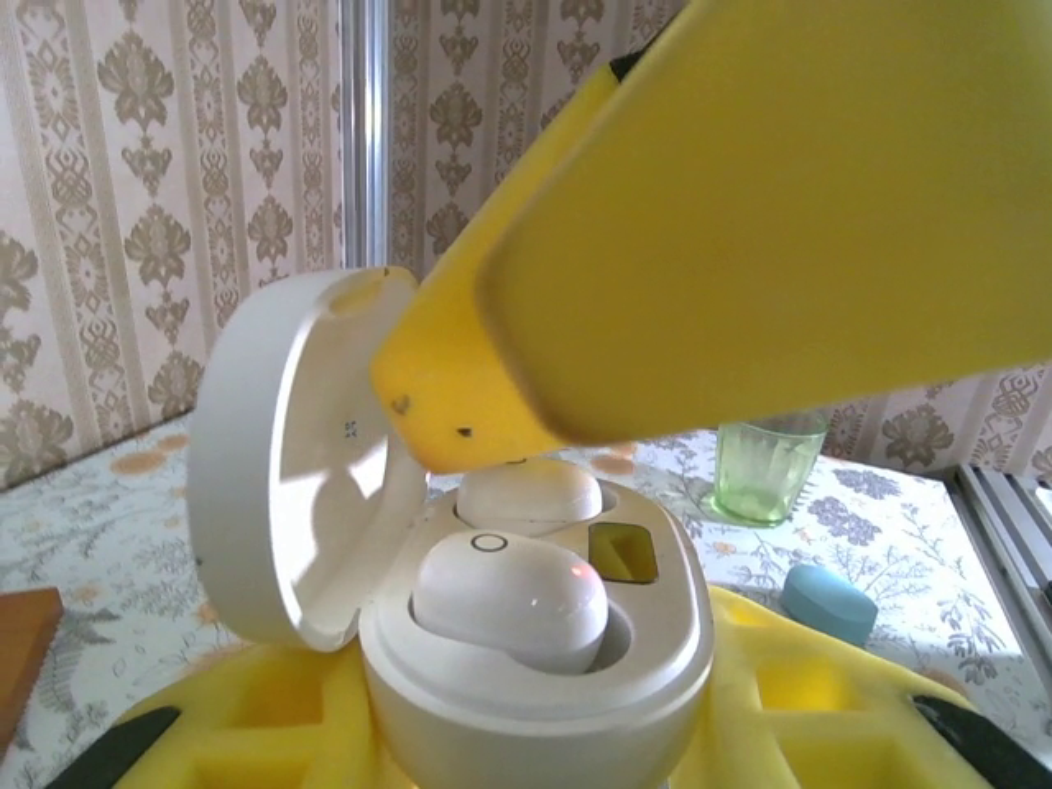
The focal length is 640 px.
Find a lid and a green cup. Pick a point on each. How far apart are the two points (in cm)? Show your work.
Lid: pixel (304, 485), depth ≈ 6.4 cm
Green cup: pixel (765, 456), depth ≈ 49.8 cm
Gap across the image ≈ 20.8 cm
Depth gap = 49.8 − 6.4 = 43.4 cm
Distance = √(gap across the image² + depth gap²) = √(20.8² + 43.4²) = 48.1 cm
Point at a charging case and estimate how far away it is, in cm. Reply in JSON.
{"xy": [316, 525], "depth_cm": 6.7}
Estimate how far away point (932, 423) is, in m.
0.67
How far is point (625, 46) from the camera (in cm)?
65.8
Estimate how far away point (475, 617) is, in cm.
6.2
